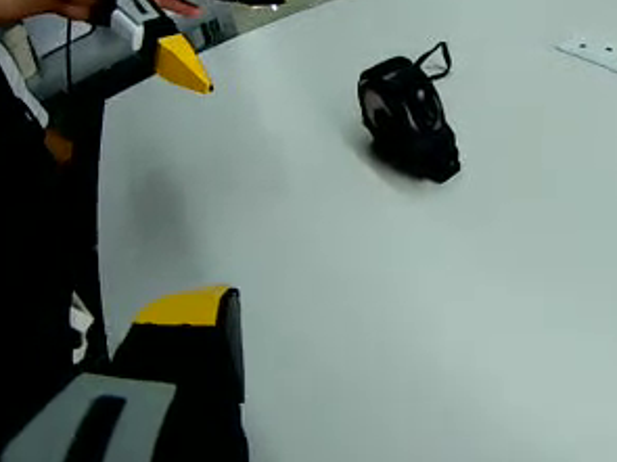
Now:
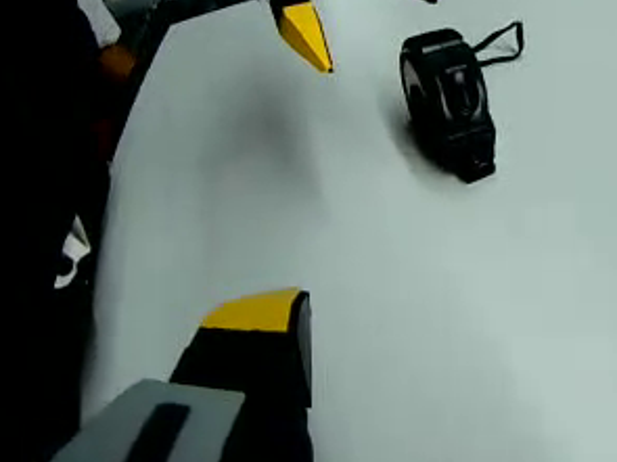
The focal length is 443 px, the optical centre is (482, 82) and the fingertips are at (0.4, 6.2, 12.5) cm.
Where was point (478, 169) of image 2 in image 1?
[449, 169]
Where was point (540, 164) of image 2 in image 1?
[495, 161]
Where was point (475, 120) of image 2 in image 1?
[437, 129]
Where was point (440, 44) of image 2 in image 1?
[395, 71]
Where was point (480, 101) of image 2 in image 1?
[438, 113]
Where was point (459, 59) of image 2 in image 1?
[414, 80]
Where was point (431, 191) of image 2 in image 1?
[407, 198]
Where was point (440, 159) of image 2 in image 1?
[410, 168]
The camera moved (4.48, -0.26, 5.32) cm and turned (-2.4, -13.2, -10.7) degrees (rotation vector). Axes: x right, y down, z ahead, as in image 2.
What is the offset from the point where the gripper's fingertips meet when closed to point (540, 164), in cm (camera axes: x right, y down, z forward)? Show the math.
Match in image 1: (495, 161)
Lens distortion: small
With the camera's turn undone = (495, 161) rotated by (2.4, 13.2, 10.7) degrees = (585, 155)
Parallax in x = 585 - 540 = 45 px
Pixels from centre = 585 - 482 = 103 px
Depth = (focal length * move right - pixels from centre * move ahead) / parallax = (443 * 4.48 - 103 * 5.32) / 45 = (1984.64 - 547.96) / 45 = 1436.68 / 45 = 31.9 cm
Right of the camera: about 4.3 cm
Down from the camera: about 6.0 cm
From the fingertips = (right, down, depth) - fingertips = (4.3, 6.0, 31.9) - (0.4, 6.2, 12.5) = (3.9, -0.2, 19.4) cm
Would the fingertips close on that exact spot? no
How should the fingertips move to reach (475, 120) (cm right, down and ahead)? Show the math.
Match in image 1: (437, 129)
Lens distortion: small
With the camera's turn undone = (437, 129) rotated by (2.4, 13.2, 10.7) degrees = (533, 111)
Parallax in x = 533 - 475 = 58 px
Pixels from centre = 533 - 482 = 51 px
Depth = (focal length * move right - pixels from centre * move ahead) / parallax = (443 * 4.48 - 51 * 5.32) / 58 = (1984.64 - 271.32) / 58 = 1713.32 / 58 = 29.5 cm
Right of the camera = (x - centre x) * depth / focal length = (475 - 482) * 29.5 / 443 = -0.5 cm
Down from the camera = (y - centre y) * depth / focal length = (120 - 82) * 29.5 / 443 = 2.5 cm
From the fingertips = (right, down, depth) - fingertips = (-0.5, 2.5, 29.5) - (0.4, 6.2, 12.5) = (-0.9, -3.7, 17.0) cm
Would the fingertips close on that exact spot? no
